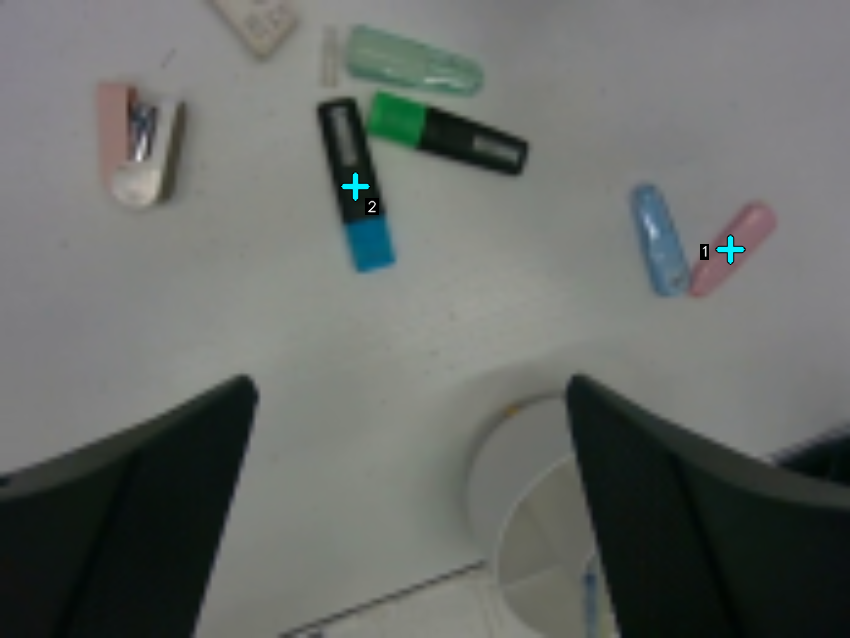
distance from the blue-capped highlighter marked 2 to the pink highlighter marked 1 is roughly 28.4 cm
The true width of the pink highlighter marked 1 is 2.6 cm.
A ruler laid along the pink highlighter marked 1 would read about 8.6 cm.
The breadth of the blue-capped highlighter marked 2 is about 2.6 cm.
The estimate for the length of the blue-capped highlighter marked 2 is 10.4 cm.
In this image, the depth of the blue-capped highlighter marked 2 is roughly 32.0 cm.
